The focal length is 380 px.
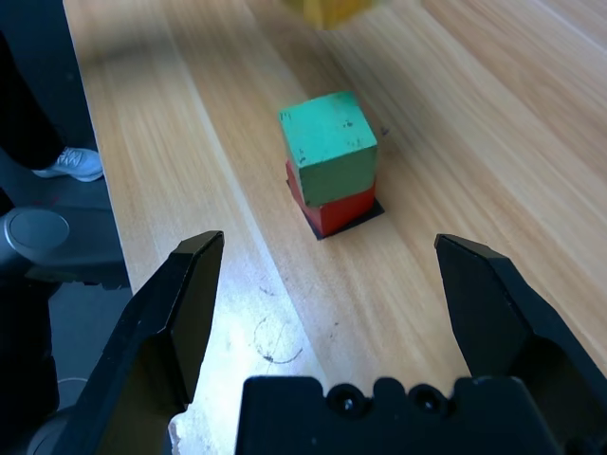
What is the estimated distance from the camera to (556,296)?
0.695 ft

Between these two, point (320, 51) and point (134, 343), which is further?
point (320, 51)

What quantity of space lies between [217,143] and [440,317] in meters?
0.198

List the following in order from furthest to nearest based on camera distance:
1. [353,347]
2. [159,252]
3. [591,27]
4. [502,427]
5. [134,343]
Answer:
[591,27] → [159,252] → [353,347] → [134,343] → [502,427]

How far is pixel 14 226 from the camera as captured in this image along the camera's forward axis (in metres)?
0.396

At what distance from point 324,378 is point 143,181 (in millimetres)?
188

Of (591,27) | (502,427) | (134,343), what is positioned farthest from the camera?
(591,27)

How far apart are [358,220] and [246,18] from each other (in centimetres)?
23.8

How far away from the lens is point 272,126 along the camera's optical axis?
29.0cm

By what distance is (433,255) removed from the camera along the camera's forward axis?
230 mm

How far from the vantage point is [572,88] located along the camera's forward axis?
0.278 meters

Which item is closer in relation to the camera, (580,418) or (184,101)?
(580,418)

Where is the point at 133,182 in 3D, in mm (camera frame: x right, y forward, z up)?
(-123, 276, 33)

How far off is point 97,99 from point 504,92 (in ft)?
1.089

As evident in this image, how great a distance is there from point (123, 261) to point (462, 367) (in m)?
0.383

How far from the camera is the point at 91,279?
0.437 meters

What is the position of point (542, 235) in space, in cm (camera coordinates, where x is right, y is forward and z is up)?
(15.0, 22.9, -0.5)

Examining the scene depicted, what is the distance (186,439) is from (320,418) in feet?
0.566

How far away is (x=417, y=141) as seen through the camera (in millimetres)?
270

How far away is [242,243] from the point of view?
24.5 centimetres

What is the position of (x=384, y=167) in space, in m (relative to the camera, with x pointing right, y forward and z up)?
(0.060, 0.263, 0.042)

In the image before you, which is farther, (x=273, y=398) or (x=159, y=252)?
(x=159, y=252)

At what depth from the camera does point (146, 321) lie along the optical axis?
8.0 cm
